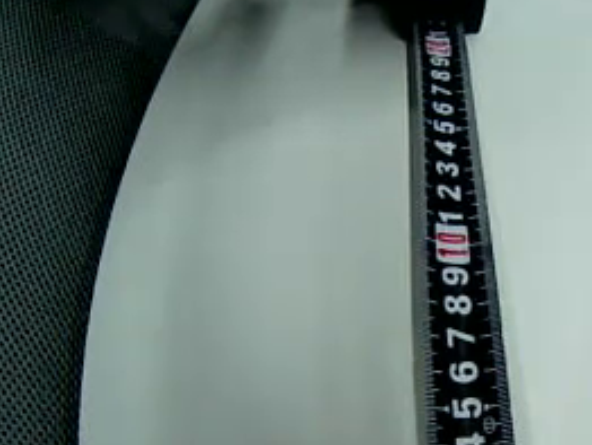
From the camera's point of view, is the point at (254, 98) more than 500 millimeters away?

No

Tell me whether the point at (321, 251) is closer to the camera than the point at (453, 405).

No

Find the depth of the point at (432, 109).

About 171 millimeters

